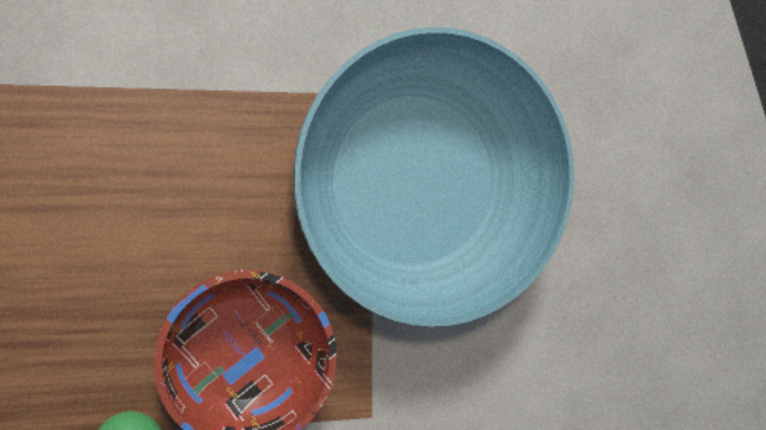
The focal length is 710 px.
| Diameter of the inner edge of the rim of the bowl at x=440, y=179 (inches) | 6.5 |
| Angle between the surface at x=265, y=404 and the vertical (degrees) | 47 |
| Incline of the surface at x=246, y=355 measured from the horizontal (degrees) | 0 |
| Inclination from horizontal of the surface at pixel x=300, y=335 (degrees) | 43 |
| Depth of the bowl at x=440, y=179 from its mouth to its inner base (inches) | 1.8 |
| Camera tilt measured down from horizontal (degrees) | 73 |
